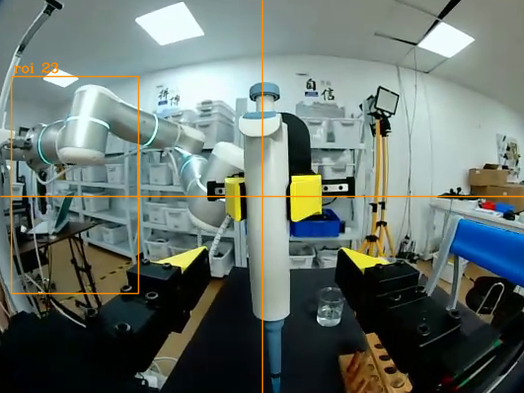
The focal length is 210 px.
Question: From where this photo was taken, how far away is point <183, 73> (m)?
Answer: 2.36 metres

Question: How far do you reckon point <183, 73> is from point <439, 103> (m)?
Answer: 3.72 metres

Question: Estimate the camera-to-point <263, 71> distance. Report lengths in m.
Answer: 2.24 metres

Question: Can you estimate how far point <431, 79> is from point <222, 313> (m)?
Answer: 3.57 metres

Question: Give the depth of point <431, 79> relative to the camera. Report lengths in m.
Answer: 1.92 metres

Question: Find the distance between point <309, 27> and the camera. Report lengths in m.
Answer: 1.58 metres

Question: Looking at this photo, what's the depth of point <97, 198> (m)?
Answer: 2.28 metres

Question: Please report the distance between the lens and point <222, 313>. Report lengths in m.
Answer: 0.47 metres

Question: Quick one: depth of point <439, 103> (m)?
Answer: 1.95 metres

